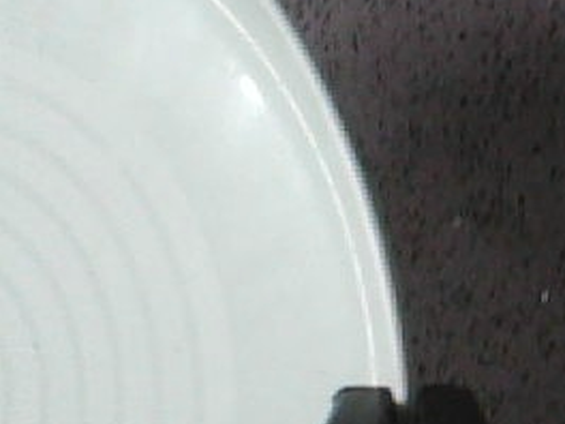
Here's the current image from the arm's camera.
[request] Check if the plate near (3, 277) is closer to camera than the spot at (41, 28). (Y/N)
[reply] Y.
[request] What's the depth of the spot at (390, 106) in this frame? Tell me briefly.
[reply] The spot at (390, 106) sits about 28.2 cm away.
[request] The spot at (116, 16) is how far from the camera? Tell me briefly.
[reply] Approximately 16.5 cm.
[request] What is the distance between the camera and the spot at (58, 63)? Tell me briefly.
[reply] It's 16.8 cm away.
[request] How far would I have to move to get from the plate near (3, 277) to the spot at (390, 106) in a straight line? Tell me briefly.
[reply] About 17.7 cm apart.
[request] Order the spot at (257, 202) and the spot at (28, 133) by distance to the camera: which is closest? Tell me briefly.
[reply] Going with the spot at (28, 133).
